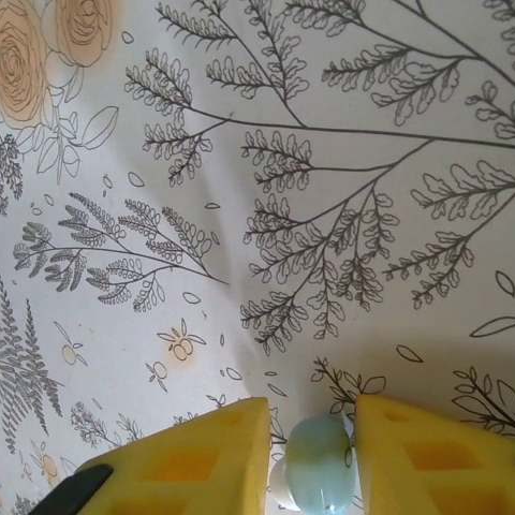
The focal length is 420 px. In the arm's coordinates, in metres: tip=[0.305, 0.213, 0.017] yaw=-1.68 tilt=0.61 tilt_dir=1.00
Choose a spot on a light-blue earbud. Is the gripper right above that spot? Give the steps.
Light-blue earbud: at (319, 472)
Spot straight below the gripper: (318, 412)
Gap right in the image ~ 0.003 m
Gap up in the image ~ -0.012 m
Image right, in the arm's axes = (cos(yaw), sin(yaw)) = (cos(-1.68), sin(-1.68)) = (-0.109, -0.994)
Image up, in the arm's axes = (-sin(yaw), cos(yaw)) = (0.994, -0.109)
Move = gap right * image right + gap up * image up = 0.003 * (-0.109, -0.994) + (-0.012) * (0.994, -0.109) = (-0.012, -0.002) m
Target = tip + move = (0.305, 0.213) + (-0.012, -0.002) = (0.293, 0.211) m
Distance to move = sqrt((-0.012)**2 + (-0.002)**2) = 0.012 m
Lined up (within 0.02 m)? 0.012 < 0.02, so yes
